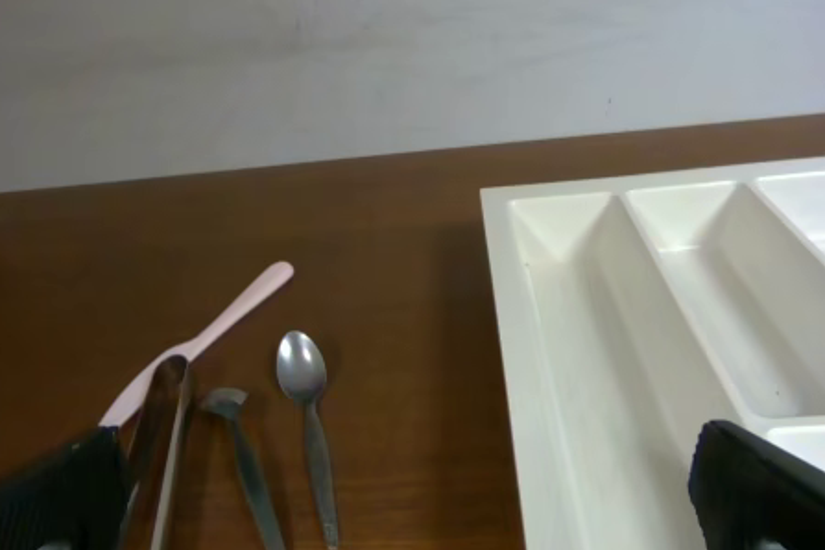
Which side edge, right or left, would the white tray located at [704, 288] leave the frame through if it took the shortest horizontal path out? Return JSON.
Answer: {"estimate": "right"}
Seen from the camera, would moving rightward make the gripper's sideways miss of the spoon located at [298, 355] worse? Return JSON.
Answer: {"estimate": "yes"}
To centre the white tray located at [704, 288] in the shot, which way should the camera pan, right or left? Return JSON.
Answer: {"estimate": "right"}
